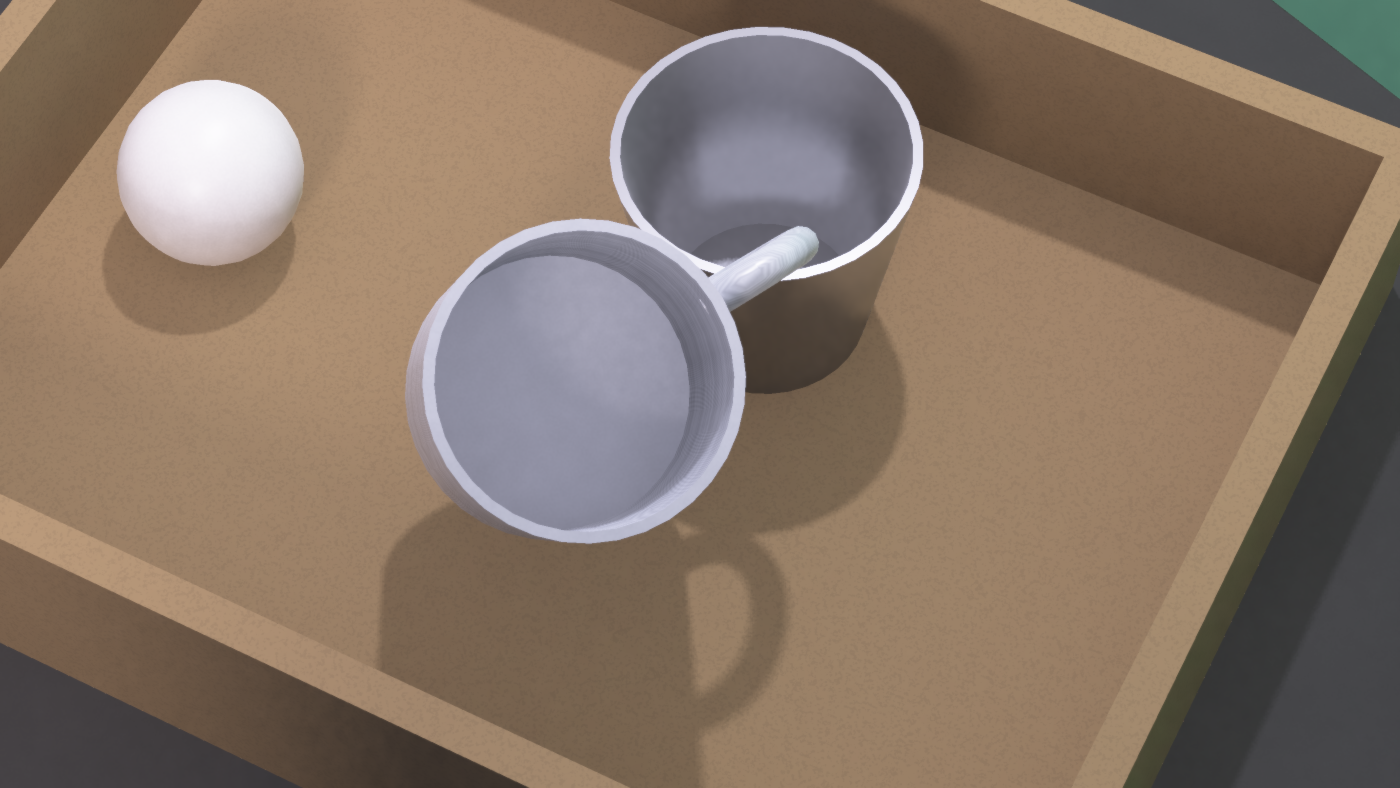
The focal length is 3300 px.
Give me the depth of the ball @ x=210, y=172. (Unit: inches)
38.7 in
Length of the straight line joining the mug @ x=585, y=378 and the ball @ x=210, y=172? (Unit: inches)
5.5 in
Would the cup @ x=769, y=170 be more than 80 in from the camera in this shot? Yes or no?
No
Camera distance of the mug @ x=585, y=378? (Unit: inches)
36.7 in
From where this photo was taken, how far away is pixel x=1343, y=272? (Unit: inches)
36.8 in
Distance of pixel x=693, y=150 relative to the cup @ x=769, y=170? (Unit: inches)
1.1 in
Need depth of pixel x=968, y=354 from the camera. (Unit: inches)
39.6 in
